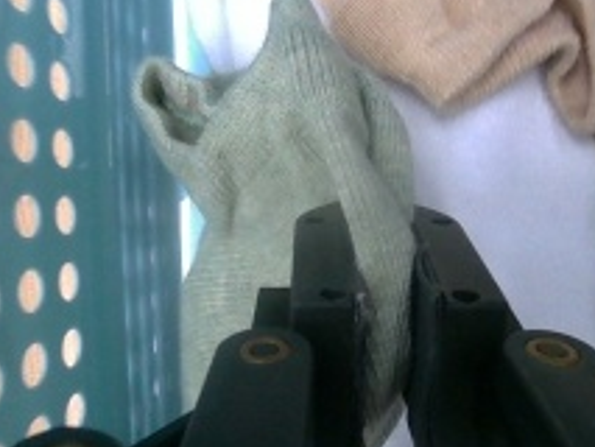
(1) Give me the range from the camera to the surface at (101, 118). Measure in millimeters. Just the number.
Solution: 152
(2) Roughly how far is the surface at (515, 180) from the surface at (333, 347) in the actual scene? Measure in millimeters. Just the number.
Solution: 73
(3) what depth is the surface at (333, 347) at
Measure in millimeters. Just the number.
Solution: 77
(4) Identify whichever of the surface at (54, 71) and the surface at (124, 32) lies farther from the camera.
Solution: surface at (124, 32)
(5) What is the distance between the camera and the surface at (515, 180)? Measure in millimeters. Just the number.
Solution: 131
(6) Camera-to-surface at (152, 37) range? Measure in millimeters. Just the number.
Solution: 155
